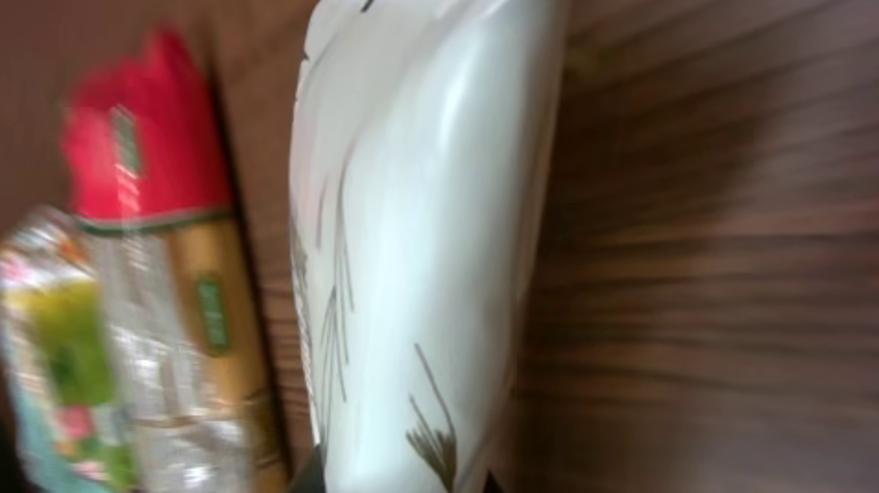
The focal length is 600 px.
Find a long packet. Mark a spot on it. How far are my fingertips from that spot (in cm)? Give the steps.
Where the fingertips would meet: at (392, 479), depth ≈ 9.5 cm
Long packet: at (154, 204), depth ≈ 22.2 cm
Forward = object depth − fingertip depth = 22.2 − 9.5 = 12.7 cm
Right of the fingertips ≈ -8.9 cm
Down from the fingertips ≈ -5.5 cm
Straight-line distance = √(forward² + right² + down²) = √(12.7² + (-8.9)² + (-5.5)²) = 16.5 cm
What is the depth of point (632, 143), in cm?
15.1
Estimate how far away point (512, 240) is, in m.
0.072
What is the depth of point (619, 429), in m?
0.170
